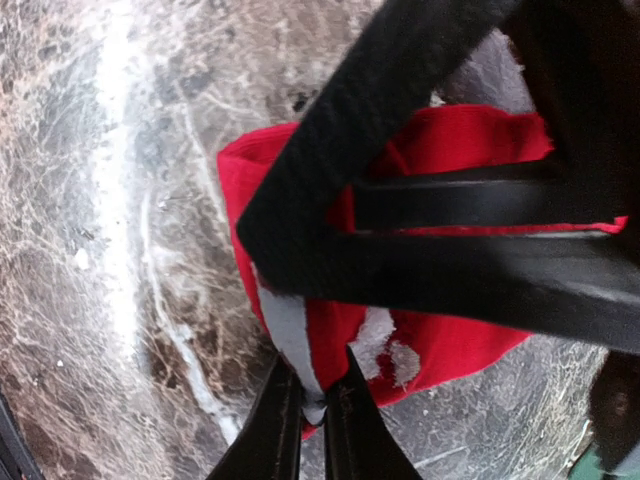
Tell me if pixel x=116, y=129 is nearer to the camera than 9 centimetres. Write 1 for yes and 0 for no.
1

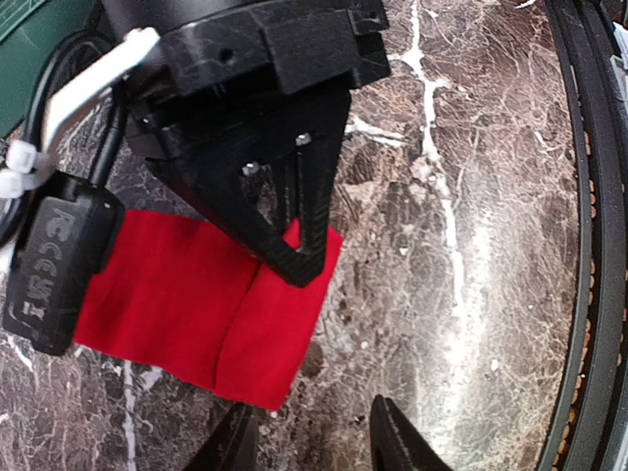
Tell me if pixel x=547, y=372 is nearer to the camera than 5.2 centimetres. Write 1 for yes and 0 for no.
0

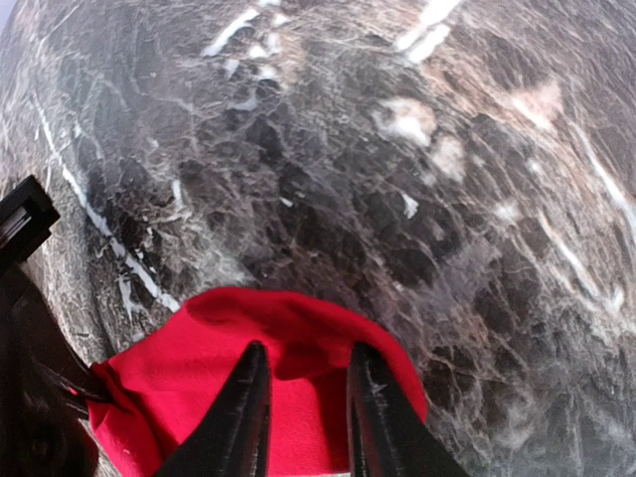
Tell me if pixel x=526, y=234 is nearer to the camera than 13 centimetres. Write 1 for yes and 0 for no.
1

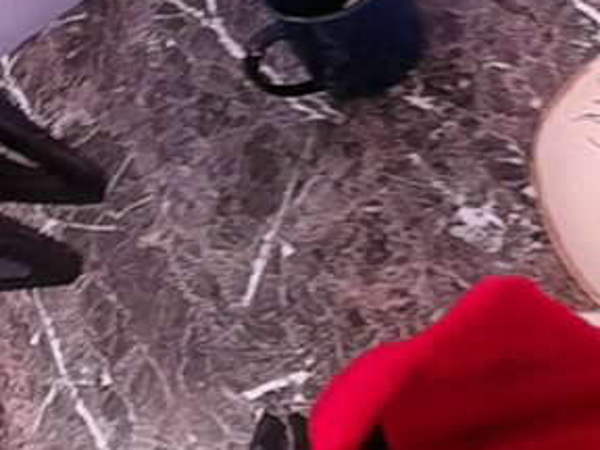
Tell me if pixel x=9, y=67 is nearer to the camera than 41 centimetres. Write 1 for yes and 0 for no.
0

